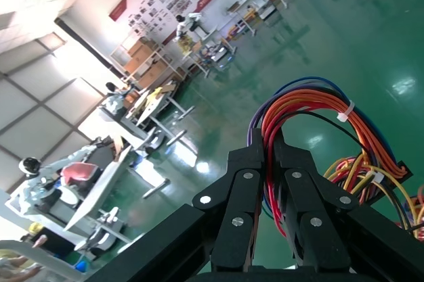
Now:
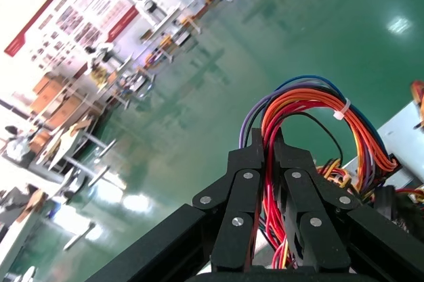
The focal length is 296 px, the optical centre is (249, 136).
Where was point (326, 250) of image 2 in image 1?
on the gripper
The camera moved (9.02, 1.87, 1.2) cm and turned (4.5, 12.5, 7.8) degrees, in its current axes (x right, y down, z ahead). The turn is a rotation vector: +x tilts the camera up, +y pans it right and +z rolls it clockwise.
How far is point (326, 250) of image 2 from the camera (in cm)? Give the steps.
Same point in image 1: it moves with the camera, so can't triangulate
Depth ≈ 8.4 cm
